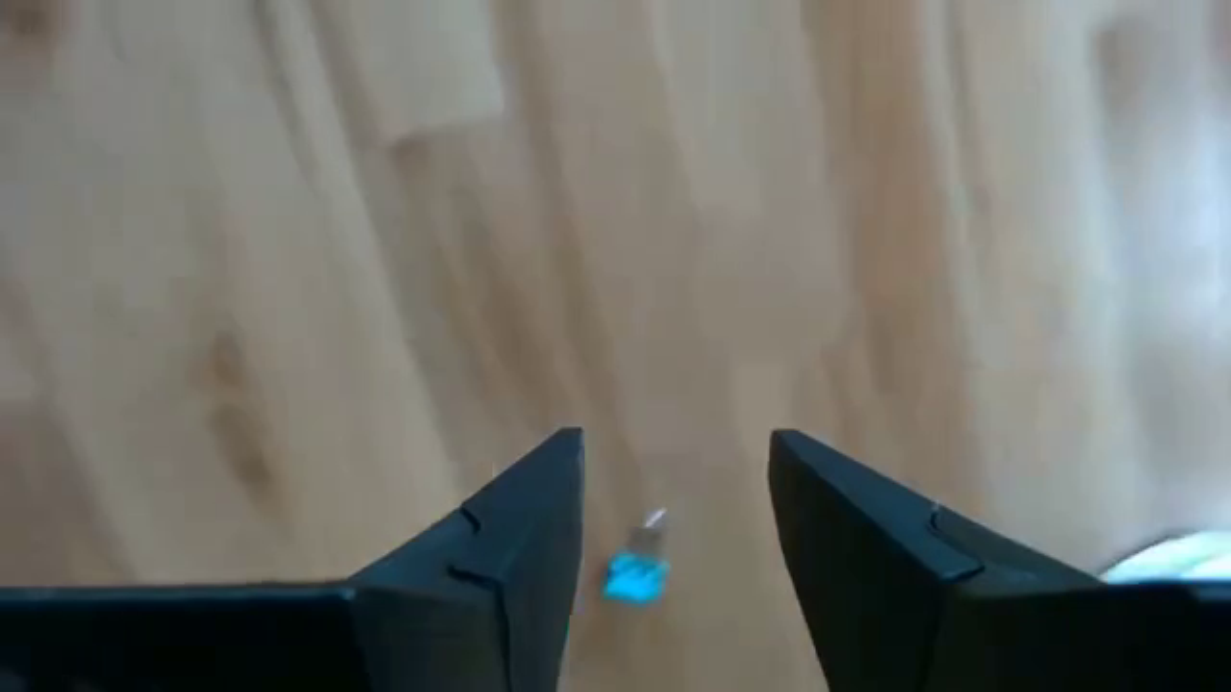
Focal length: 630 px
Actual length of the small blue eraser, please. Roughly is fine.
roughly 3 centimeters

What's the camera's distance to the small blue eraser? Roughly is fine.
roughly 19 centimeters

